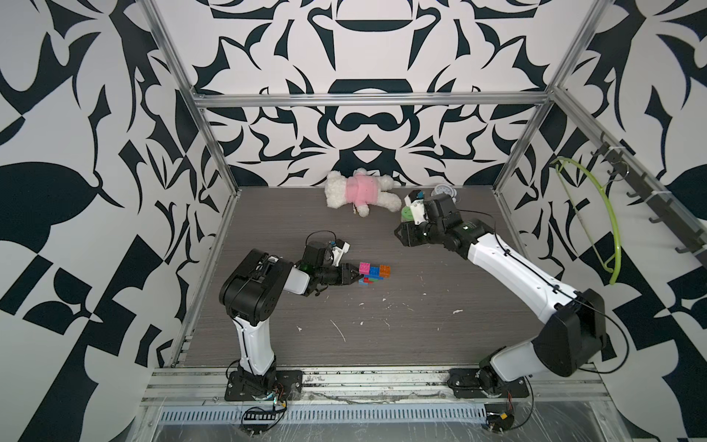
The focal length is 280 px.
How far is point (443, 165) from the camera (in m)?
1.201
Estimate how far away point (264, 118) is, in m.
1.018
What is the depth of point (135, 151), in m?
0.722
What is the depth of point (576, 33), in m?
0.817
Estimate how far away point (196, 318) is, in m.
0.889
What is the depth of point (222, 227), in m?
1.161
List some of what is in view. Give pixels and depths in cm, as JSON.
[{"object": "black hook rack", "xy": [683, 231], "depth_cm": 56.1}, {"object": "aluminium cage frame", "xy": [569, 402], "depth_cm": 73.5}, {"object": "white plush toy pink shirt", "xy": [361, 189], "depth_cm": 109.8}]
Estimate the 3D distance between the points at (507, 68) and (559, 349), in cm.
83.2
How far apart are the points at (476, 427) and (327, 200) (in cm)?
83.6
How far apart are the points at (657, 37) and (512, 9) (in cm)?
32.8
